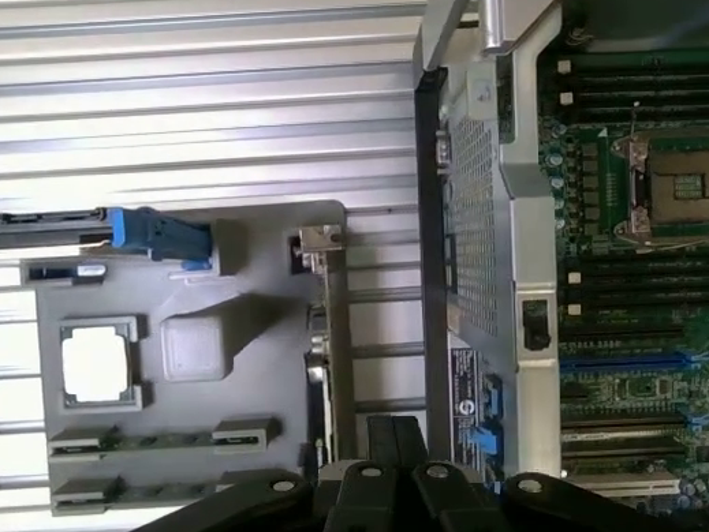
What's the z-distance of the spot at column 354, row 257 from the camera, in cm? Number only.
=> 38.2
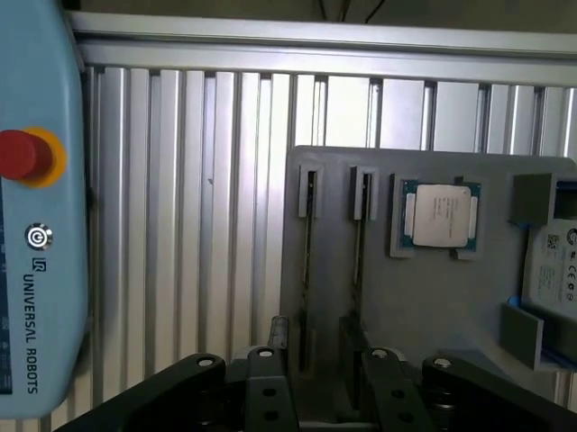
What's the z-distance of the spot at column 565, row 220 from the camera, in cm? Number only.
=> 21.6
